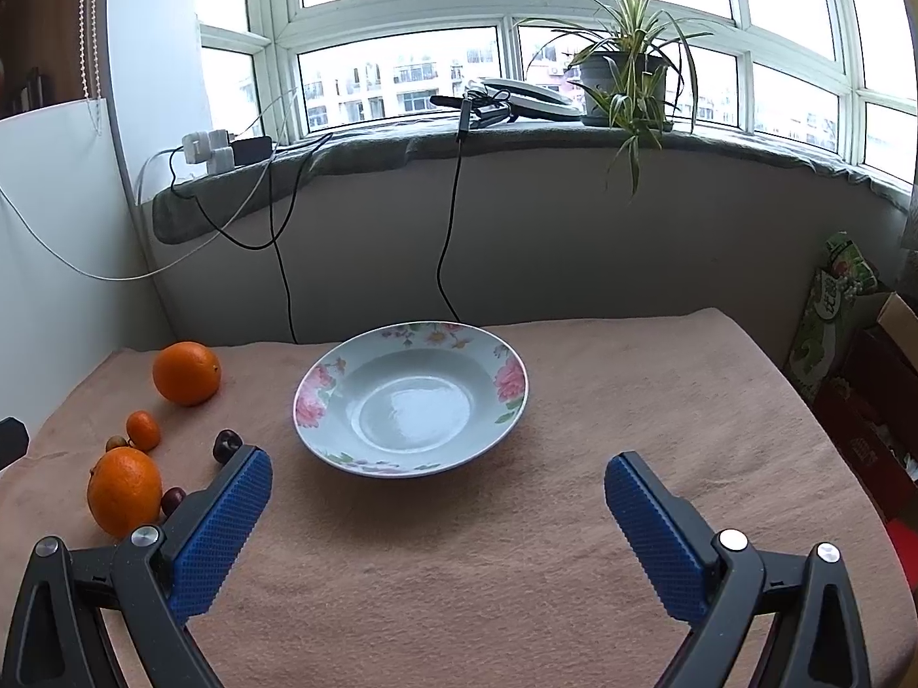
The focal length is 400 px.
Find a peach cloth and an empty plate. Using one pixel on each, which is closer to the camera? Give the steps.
Peach cloth: pixel (466, 579), depth: about 19.2 cm
Empty plate: pixel (329, 383), depth: about 32.8 cm
Depths: 19.2 < 32.8
Closer to the camera: peach cloth
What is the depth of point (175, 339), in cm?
62.2
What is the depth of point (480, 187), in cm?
47.6
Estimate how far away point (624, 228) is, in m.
0.49
